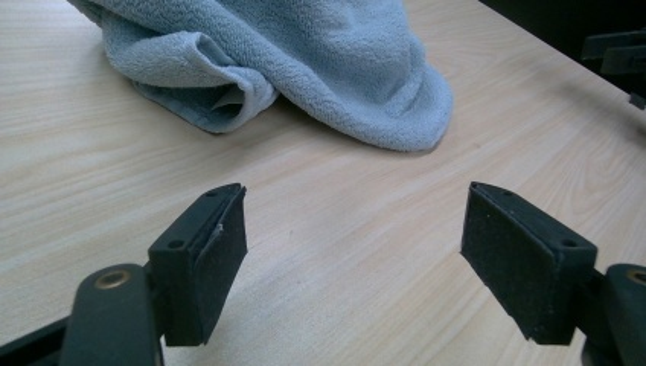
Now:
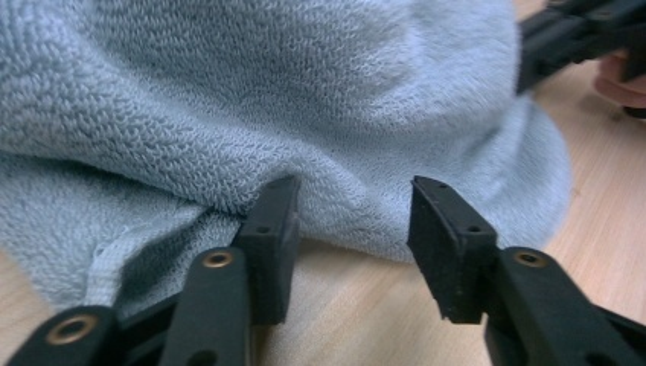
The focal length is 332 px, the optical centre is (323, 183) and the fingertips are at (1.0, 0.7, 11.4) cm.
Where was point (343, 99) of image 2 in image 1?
[312, 27]
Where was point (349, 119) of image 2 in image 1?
[315, 41]
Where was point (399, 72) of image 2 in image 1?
[343, 21]
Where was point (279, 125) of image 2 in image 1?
[278, 45]
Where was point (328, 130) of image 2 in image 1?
[305, 50]
